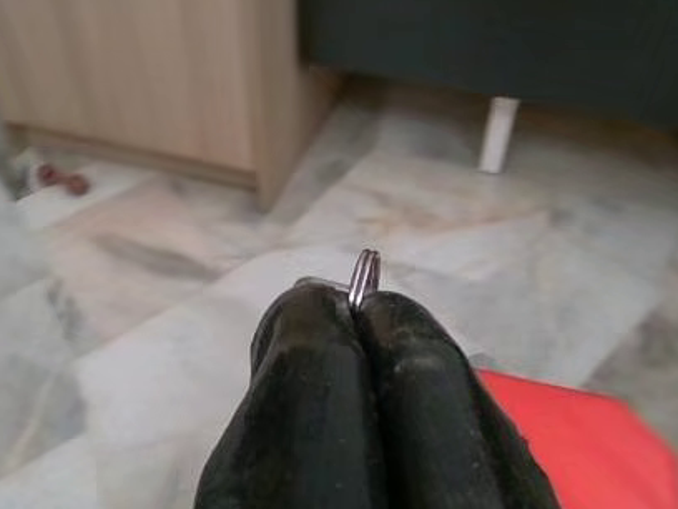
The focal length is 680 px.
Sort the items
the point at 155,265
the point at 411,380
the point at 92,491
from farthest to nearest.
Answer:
the point at 155,265, the point at 92,491, the point at 411,380

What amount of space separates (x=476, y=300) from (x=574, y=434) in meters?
0.665

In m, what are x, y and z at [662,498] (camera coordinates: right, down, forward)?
(0.190, 0.143, 0.390)

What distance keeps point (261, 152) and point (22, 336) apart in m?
0.479

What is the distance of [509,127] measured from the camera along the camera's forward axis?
1.237m

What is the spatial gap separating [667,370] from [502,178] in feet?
1.568

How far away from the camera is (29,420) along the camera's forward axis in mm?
892

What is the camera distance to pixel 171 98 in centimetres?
110.3

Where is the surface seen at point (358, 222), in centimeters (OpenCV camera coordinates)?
(3.2, -5.7, 120.4)

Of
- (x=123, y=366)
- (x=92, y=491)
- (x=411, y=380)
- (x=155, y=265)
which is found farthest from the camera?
(x=155, y=265)

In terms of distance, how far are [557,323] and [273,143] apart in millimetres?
552

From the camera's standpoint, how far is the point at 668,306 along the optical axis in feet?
3.531

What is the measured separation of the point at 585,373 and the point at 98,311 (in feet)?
2.440

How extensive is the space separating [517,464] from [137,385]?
94.4 cm

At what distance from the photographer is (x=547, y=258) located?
1153mm

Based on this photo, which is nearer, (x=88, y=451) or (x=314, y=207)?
(x=88, y=451)

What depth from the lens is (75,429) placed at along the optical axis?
0.885 meters

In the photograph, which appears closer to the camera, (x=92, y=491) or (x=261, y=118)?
(x=92, y=491)

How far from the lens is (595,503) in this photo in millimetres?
386

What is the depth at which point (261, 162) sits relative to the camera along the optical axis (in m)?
1.134

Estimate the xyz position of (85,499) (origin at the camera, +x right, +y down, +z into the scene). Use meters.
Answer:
(-0.325, 0.314, 0.819)

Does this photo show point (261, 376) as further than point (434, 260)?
No

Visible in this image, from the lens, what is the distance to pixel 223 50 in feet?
3.330
